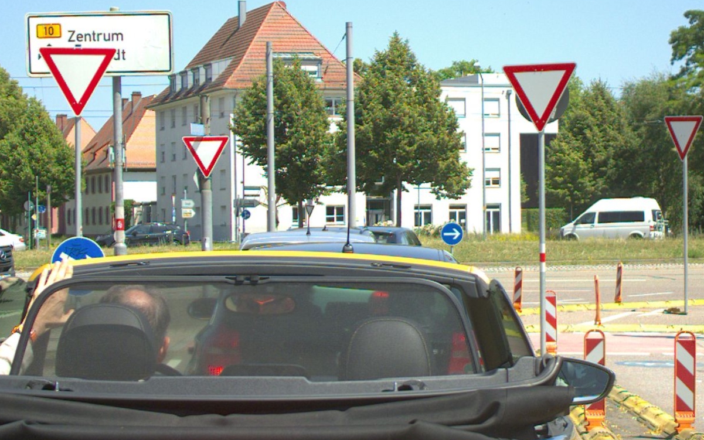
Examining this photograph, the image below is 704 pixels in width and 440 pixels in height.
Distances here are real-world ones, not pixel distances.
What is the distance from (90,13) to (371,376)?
841 inches

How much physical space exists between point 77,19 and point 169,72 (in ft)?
4.33

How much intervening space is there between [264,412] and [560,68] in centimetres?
1793

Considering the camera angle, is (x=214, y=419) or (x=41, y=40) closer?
(x=214, y=419)

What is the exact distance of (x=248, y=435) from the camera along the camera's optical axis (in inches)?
148

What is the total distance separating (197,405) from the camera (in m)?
3.92

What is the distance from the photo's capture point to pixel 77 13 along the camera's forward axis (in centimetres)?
2550

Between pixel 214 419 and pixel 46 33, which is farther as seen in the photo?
pixel 46 33

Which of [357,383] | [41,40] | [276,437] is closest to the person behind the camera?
[276,437]

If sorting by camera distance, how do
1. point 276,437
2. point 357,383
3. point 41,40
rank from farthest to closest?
point 41,40
point 357,383
point 276,437

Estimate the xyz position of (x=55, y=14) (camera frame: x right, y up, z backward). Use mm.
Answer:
(-3754, 2588, -25559)

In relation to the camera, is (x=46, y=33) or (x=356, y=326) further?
(x=46, y=33)

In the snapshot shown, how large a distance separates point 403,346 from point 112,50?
17.1 metres

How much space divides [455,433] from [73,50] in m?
18.1

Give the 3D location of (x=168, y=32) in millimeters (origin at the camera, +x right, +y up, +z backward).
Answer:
(-2332, 2364, -25584)

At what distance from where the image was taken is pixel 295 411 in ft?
12.5

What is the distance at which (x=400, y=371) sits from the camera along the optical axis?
4.63m

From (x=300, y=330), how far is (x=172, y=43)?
21.2m

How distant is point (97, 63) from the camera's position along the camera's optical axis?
21396 mm

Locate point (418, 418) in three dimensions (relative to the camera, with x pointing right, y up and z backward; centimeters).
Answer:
(13, -38, -384)

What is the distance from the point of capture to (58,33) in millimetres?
25449

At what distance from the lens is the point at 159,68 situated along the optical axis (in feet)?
84.0

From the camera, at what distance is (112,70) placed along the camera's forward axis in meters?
21.4
